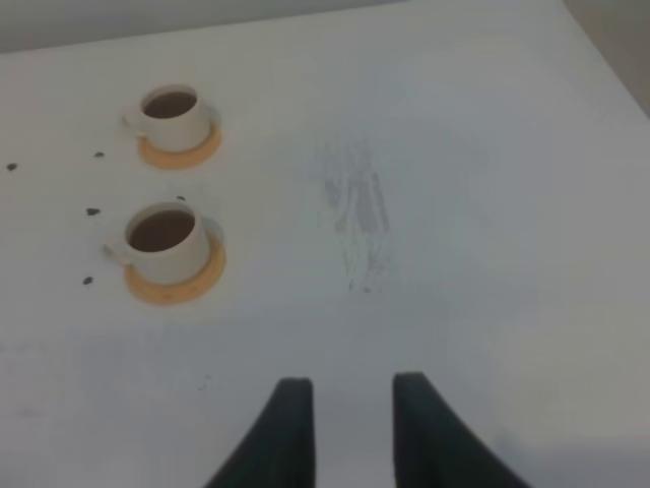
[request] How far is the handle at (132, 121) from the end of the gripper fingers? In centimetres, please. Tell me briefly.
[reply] About 44.6 centimetres from the handle at (132, 121).
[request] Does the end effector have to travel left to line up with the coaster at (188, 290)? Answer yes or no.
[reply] Yes
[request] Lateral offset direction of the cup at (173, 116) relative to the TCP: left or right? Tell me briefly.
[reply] My answer: left.
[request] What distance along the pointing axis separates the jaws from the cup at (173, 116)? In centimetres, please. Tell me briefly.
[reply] I'd say 42.3 centimetres.
